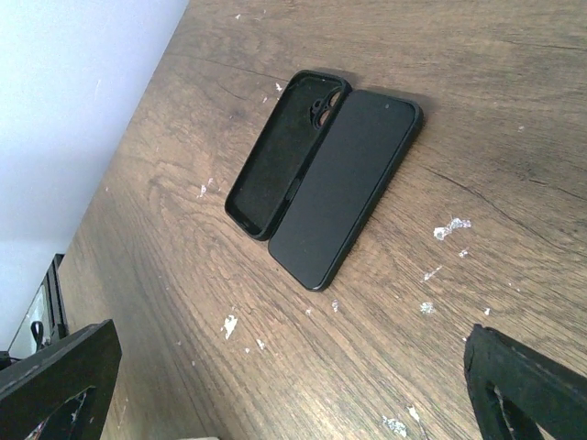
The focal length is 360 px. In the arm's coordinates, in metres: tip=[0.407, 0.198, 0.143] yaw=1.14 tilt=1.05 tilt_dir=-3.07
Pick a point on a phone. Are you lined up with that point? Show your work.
Phone: pixel (373, 130)
Where the gripper would land if it went straight down: (455, 364)
Gap right in the picture ≈ -0.024 m
Gap up in the picture ≈ 0.154 m
Picture right, in the arm's axes = (cos(yaw), sin(yaw)) = (cos(1.14), sin(1.14)) = (0.418, 0.909)
Picture up, in the arm's axes = (-sin(yaw), cos(yaw)) = (-0.909, 0.418)
Move = gap right · picture right + gap up · picture up = -0.024 · (0.418, 0.909) + 0.154 · (-0.909, 0.418) = (-0.150, 0.043) m
Goal = tip + move = (0.407, 0.198) + (-0.150, 0.043) = (0.257, 0.241) m
Distance to move = √((-0.150)² + 0.043²) = 0.156 m
Lined up (within 0.02 m)? 0.156 ≥ 0.02, so no
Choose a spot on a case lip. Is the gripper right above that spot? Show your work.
Case lip: pixel (280, 210)
Where the gripper would land if it went straight down: (455, 364)
Gap right in the picture ≈ -0.118 m
Gap up in the picture ≈ 0.122 m
Picture right, in the arm's axes = (cos(yaw), sin(yaw)) = (cos(1.14), sin(1.14)) = (0.418, 0.909)
Picture up, in the arm's axes = (-sin(yaw), cos(yaw)) = (-0.909, 0.418)
Move = gap right · picture right + gap up · picture up = -0.118 · (0.418, 0.909) + 0.122 · (-0.909, 0.418) = (-0.160, -0.056) m
Goal = tip + move = (0.407, 0.198) + (-0.160, -0.056) = (0.247, 0.142) m
Distance to move = √((-0.160)² + (-0.056)²) = 0.170 m
Lined up (within 0.02 m)? 0.170 ≥ 0.02, so no
